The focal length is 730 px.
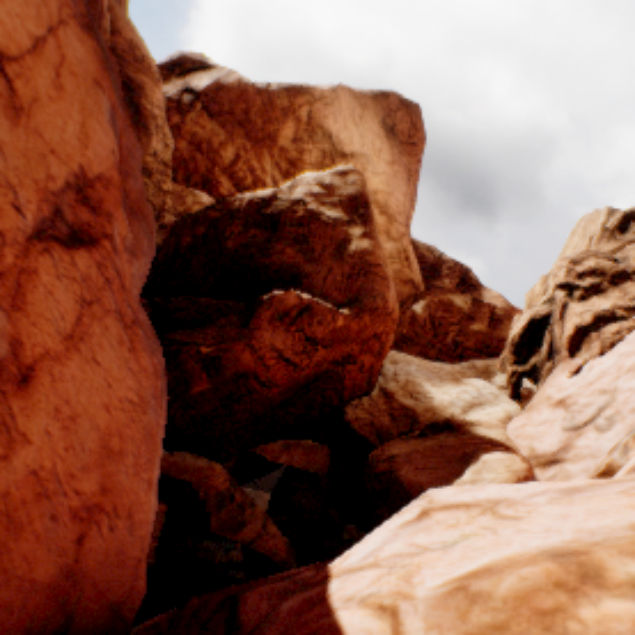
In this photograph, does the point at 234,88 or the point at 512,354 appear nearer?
the point at 512,354

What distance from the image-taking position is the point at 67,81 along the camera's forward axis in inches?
477

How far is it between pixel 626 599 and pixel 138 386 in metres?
8.73

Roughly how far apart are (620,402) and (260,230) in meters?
15.8

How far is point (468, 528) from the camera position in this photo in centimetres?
804

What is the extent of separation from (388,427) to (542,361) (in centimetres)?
794

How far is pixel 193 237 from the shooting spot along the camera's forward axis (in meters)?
32.3

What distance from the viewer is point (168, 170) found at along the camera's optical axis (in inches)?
1445

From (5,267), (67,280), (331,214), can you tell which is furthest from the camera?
(331,214)

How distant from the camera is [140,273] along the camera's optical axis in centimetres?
1549

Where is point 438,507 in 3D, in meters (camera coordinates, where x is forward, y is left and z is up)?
(9.07, -1.57, -2.44)

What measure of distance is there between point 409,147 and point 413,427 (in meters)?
26.5

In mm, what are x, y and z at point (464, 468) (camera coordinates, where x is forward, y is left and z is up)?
(25912, -5381, -5539)

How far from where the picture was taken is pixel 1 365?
8.64m

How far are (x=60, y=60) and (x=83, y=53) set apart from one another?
919mm

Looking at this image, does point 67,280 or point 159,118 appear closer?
point 67,280

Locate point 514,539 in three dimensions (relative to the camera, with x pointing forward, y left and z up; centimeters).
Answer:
(733, -206, -232)

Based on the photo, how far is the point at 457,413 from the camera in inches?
1287

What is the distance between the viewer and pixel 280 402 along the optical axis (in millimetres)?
30509

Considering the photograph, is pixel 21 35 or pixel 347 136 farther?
pixel 347 136

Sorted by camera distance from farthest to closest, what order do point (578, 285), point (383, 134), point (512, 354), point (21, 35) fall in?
point (383, 134), point (512, 354), point (578, 285), point (21, 35)

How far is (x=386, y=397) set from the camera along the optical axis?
113 ft

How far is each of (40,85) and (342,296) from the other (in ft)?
60.5
